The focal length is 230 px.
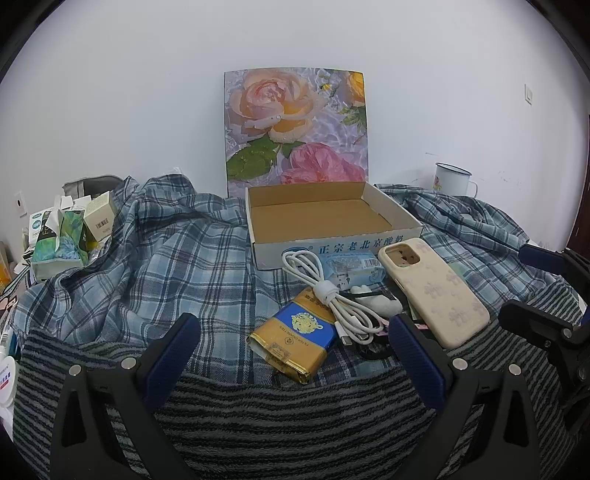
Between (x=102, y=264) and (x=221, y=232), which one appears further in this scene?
(x=221, y=232)

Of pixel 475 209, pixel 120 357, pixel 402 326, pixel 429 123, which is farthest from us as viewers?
pixel 429 123

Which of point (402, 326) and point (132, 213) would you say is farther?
point (132, 213)

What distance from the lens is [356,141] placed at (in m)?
0.42

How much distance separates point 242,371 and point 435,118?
2.305 feet

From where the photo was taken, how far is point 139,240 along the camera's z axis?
28.3cm

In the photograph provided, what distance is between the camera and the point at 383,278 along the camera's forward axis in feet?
0.84

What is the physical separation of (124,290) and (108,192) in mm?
224

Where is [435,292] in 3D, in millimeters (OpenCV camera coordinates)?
(141, 43, 193)

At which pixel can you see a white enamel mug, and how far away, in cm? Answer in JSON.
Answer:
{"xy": [452, 178], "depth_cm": 43.5}

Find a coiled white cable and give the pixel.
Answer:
(334, 299)

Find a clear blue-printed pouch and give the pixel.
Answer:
(350, 267)

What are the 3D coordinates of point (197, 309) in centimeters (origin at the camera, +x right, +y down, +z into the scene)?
(-9.9, 6.0, 20.8)

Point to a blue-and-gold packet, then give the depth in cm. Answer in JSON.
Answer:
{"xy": [293, 334], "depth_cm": 16.5}

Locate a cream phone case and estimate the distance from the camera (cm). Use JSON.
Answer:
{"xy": [433, 292], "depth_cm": 19.3}

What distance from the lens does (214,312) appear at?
21.0cm

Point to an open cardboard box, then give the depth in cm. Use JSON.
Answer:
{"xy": [372, 247], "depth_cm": 28.2}

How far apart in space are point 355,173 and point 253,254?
0.31 m

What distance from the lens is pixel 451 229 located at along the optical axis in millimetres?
339

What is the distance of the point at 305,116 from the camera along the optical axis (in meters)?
0.40

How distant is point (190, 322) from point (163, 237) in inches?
10.15

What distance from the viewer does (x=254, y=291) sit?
219 millimetres

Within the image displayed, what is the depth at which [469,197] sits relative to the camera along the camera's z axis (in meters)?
0.42
